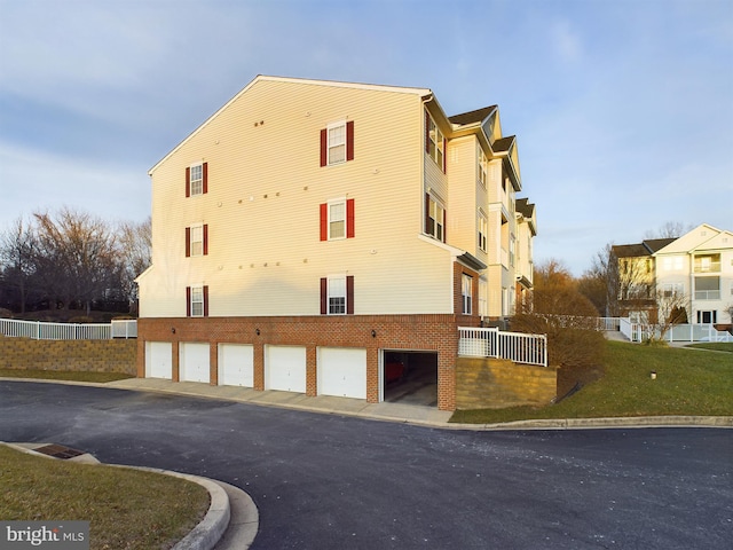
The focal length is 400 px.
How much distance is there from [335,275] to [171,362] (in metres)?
10.9

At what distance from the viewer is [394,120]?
51.2 ft

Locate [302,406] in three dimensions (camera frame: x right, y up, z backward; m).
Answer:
(-2.30, -4.74, -14.59)

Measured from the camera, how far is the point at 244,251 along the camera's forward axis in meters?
19.0

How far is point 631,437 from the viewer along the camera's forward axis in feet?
33.3

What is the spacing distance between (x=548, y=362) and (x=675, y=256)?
42.3 m

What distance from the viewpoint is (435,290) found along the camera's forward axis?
1442 centimetres

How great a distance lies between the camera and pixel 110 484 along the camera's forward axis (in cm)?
598

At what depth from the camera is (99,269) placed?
3816 centimetres

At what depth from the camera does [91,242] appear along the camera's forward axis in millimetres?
39125

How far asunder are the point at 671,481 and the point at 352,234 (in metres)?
12.1

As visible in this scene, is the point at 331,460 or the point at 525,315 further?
the point at 525,315

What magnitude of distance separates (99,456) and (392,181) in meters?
12.2

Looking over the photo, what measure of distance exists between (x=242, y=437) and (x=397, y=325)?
6528 mm

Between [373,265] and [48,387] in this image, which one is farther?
[48,387]

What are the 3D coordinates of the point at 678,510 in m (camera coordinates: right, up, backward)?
(4.69, -3.53, -6.06)

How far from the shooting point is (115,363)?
885 inches

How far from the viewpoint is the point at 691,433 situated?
1034 cm

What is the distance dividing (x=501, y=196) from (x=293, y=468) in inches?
729

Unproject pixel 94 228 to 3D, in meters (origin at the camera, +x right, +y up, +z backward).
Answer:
(-27.16, 4.63, -40.28)

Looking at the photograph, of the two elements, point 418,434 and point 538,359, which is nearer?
point 418,434

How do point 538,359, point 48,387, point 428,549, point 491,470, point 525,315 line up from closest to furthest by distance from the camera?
1. point 428,549
2. point 491,470
3. point 538,359
4. point 525,315
5. point 48,387

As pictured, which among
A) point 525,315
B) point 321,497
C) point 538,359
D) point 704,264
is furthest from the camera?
point 704,264
